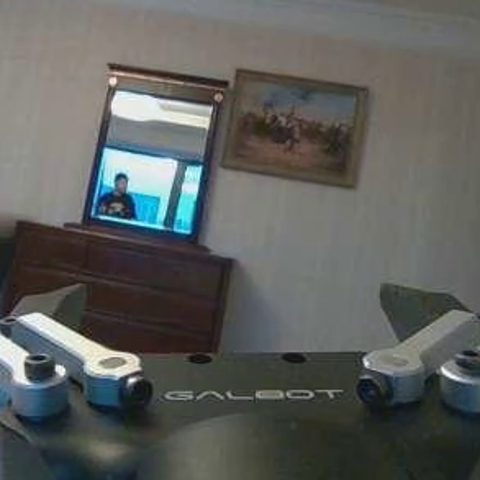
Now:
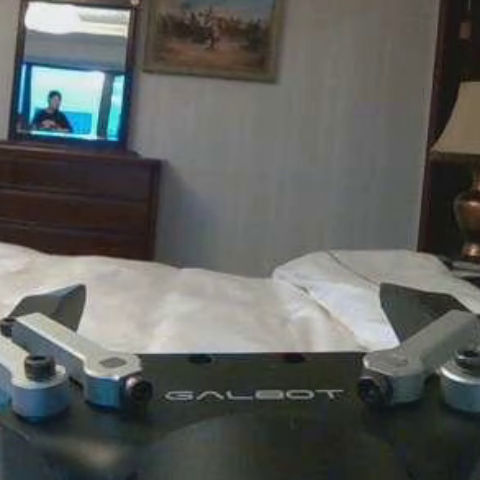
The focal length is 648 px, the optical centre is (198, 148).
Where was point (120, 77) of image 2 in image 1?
[194, 168]
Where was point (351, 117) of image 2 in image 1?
[431, 230]
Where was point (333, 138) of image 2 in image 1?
[411, 250]
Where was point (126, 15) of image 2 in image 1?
[209, 110]
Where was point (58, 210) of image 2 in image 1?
[124, 300]
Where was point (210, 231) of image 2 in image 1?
[276, 337]
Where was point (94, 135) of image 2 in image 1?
[164, 225]
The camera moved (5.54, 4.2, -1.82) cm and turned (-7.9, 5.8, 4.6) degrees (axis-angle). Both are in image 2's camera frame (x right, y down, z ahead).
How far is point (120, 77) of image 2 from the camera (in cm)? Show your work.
Same point in image 1: (194, 168)
Lens distortion: small
Without the rotation = (194, 168) rotated by (7.9, -5.8, -4.6) degrees = (126, 81)
Parallax in x = 126 − 120 = 6 px, too small to triangulate
Depth ≈ 378.6 cm
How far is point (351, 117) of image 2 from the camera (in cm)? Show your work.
Same point in image 1: (431, 230)
Lens distortion: small
Without the rotation = (431, 230) rotated by (7.9, -5.8, -4.6) degrees = (360, 123)
Parallax in x = 360 − 351 = 9 px, too small to triangulate
Depth ≈ 384.3 cm
